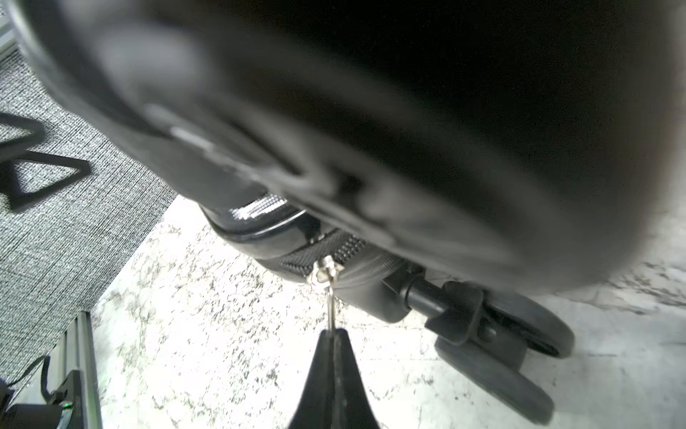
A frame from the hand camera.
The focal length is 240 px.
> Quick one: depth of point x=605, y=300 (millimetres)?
134
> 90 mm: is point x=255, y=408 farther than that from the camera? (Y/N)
Y
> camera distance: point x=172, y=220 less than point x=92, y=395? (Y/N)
N
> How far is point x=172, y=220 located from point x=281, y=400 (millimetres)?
517
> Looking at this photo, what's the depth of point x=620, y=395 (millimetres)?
116
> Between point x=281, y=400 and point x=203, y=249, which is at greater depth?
point x=203, y=249
